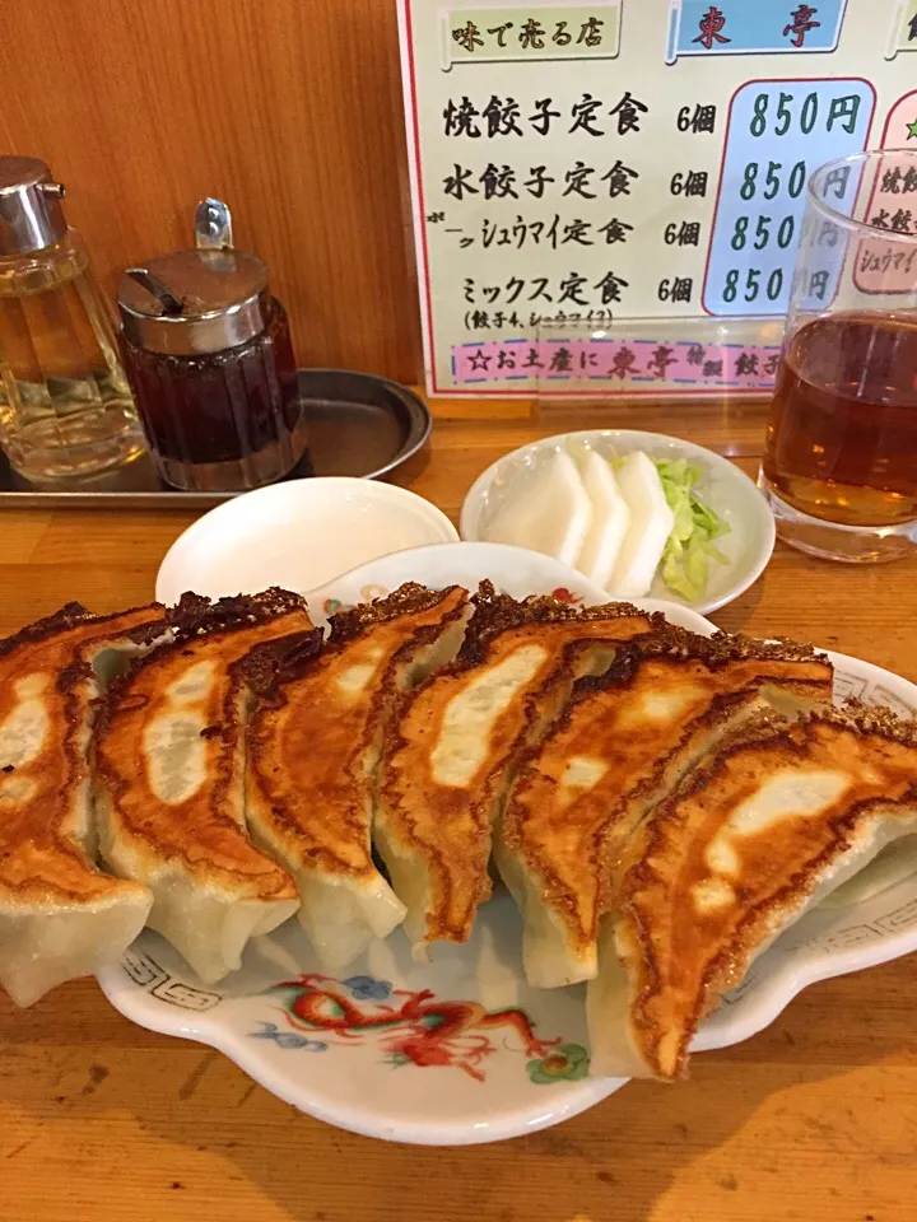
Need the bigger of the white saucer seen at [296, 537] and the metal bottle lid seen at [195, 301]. The white saucer.
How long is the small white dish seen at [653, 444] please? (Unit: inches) Roughly 4.0 inches.
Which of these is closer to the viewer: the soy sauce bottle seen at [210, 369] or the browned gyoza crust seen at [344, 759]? The browned gyoza crust.
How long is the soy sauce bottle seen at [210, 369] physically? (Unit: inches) Roughly 3.8 inches.
